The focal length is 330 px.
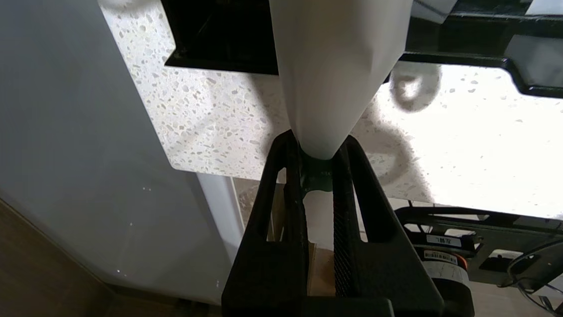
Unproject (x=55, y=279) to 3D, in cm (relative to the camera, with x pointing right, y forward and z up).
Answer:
(-93.9, 136.5, -50.4)

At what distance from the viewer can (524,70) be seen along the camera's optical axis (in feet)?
0.36

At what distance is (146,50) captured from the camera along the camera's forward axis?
0.19 metres

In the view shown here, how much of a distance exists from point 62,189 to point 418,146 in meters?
1.16

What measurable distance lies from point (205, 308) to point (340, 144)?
1635 millimetres

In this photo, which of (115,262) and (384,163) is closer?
(384,163)

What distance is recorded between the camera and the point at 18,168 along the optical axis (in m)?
1.01

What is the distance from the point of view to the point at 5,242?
1155 millimetres

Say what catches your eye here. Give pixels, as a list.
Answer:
- frosted white sachet [337, 48]

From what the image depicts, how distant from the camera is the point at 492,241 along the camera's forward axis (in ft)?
1.29

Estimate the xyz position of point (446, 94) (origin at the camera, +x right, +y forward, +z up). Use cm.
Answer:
(8.6, 17.0, 3.4)

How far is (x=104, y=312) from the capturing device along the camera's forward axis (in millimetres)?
1641

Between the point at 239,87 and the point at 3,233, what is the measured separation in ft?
4.49

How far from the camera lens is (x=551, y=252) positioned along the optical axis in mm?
382

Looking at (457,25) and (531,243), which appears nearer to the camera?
(457,25)

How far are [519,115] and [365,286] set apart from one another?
0.505 feet

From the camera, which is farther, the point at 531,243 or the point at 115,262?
the point at 115,262

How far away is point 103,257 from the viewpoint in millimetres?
1339
